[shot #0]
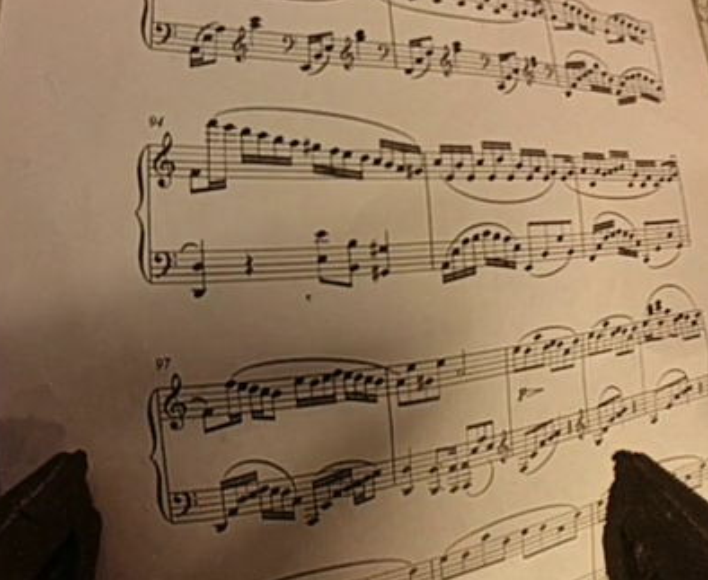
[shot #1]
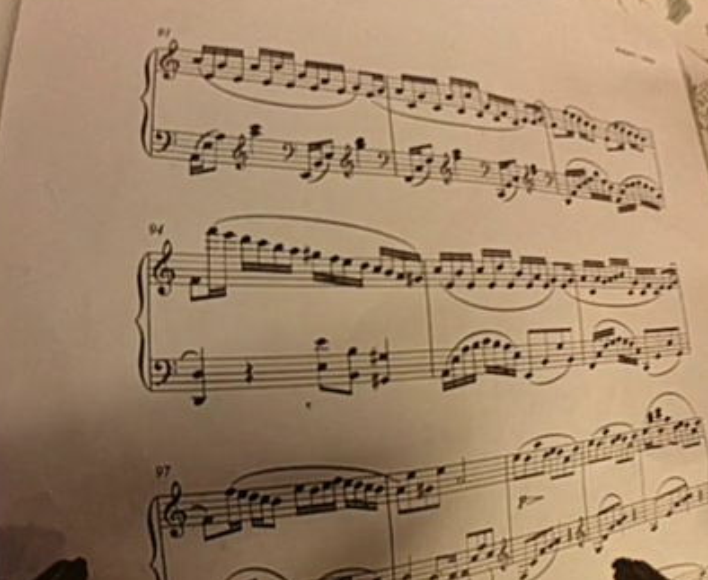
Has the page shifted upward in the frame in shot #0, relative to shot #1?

yes

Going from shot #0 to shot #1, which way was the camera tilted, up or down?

up

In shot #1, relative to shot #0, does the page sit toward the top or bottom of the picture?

bottom

